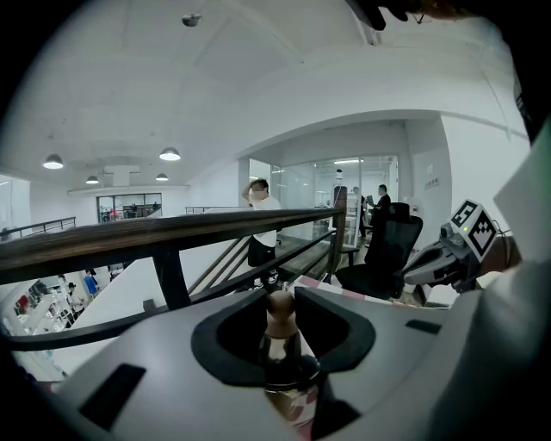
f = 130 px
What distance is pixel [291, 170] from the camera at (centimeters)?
roughly 411.3 cm
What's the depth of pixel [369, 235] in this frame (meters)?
roughly 3.431 m
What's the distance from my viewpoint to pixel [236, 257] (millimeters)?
roughly 2076 mm
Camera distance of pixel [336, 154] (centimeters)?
roughly 292.4 cm
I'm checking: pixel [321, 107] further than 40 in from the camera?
yes
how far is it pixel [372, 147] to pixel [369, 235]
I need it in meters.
roughly 2.460 m
